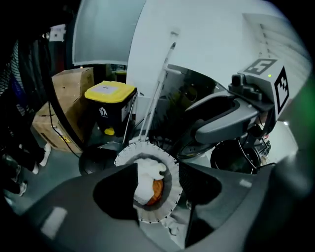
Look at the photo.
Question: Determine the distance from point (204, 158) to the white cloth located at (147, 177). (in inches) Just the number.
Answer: 37

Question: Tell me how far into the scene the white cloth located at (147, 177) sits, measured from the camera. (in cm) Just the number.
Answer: 40

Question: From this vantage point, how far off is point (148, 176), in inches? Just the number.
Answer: 16

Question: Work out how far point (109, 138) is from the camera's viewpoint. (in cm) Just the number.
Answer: 80

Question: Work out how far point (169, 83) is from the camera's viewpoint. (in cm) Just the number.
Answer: 47

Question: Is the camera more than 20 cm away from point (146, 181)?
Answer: yes

